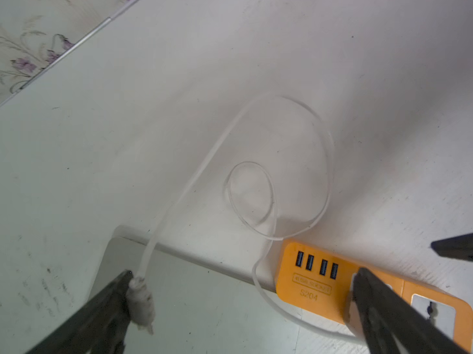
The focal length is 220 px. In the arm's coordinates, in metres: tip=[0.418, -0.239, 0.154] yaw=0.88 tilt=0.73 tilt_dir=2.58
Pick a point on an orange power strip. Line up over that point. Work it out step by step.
Orange power strip: at (315, 275)
Going straight down, the gripper lands at: (262, 243)
Gap right in the image ~ 0.048 m
Gap up in the image ~ -0.022 m
Image right, in the arm's axes = (cos(yaw), sin(yaw)) = (cos(0.88), sin(0.88)) = (0.637, 0.771)
Image up, in the arm's axes = (-sin(yaw), cos(yaw)) = (-0.771, 0.637)
Move = gap right * image right + gap up * image up = 0.048 * (0.637, 0.771) + (-0.022) * (-0.771, 0.637) = (0.048, 0.023) m
Goal = tip + move = (0.418, -0.239) + (0.048, 0.023) = (0.466, -0.216) m
Length of the move = sqrt(0.048**2 + 0.023**2) = 0.053 m
Lined up to begin with (within 0.02 m)? 0.053 >= 0.02, so no
